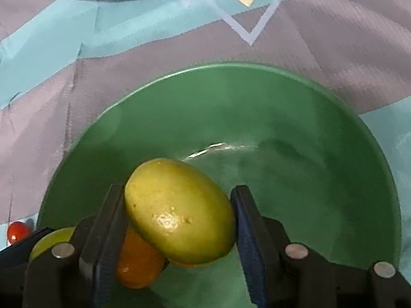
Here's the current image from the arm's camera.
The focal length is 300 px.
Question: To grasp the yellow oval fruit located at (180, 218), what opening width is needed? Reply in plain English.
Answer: The yellow oval fruit located at (180, 218) has a width of 3.2cm.

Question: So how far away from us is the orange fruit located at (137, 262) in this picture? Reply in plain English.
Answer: The depth of the orange fruit located at (137, 262) is 17.7cm.

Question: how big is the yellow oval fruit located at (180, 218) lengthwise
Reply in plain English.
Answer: The estimate for the length of the yellow oval fruit located at (180, 218) is 4.6cm.

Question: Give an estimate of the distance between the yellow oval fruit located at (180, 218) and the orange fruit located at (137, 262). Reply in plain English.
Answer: Between the yellow oval fruit located at (180, 218) and the orange fruit located at (137, 262), the distance is 10.6cm.

